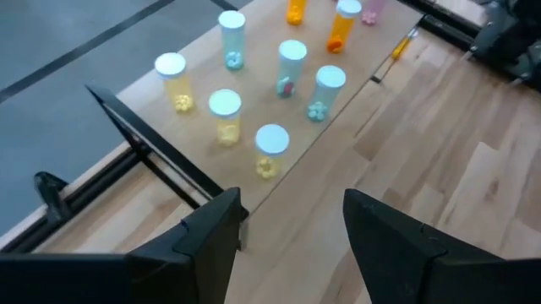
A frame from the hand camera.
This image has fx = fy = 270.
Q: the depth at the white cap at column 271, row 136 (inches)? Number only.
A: 8.6
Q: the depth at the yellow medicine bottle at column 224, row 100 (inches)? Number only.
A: 9.0
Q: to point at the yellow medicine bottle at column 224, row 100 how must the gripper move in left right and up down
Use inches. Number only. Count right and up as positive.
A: -2.0, +0.8
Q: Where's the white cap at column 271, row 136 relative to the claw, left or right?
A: left
